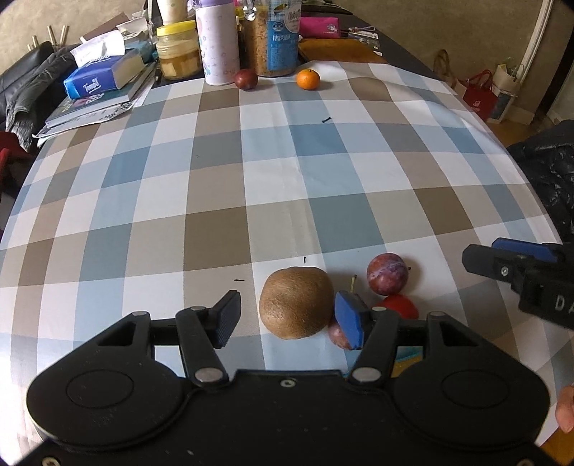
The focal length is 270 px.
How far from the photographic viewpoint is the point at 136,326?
0.081m

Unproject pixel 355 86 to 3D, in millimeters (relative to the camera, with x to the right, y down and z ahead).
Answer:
(115, -258, 408)

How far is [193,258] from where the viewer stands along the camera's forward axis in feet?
0.780

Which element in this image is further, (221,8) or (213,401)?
(221,8)

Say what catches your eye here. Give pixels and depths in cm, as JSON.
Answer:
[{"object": "dark plum", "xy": [246, 79], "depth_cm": 37.1}, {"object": "kiwi", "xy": [296, 300], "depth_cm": 17.5}, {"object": "jars", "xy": [276, 39], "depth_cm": 35.2}, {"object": "checked tablecloth", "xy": [287, 186], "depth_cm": 28.6}]

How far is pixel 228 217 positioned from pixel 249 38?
12.98 inches

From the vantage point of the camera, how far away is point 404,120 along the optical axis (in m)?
0.365

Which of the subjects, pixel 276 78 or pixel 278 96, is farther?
pixel 276 78

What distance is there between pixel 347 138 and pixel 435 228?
162 millimetres

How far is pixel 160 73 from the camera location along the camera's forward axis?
0.440m

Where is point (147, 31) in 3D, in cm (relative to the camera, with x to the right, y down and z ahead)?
(-39.7, -56.9, 50.5)

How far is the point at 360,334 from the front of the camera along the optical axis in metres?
0.098

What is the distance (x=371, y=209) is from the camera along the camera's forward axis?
273mm

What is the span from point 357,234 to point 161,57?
46.8cm

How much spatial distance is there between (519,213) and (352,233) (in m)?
0.278

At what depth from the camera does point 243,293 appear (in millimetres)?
223

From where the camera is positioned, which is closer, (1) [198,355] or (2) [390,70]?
(1) [198,355]

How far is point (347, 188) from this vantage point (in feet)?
0.942
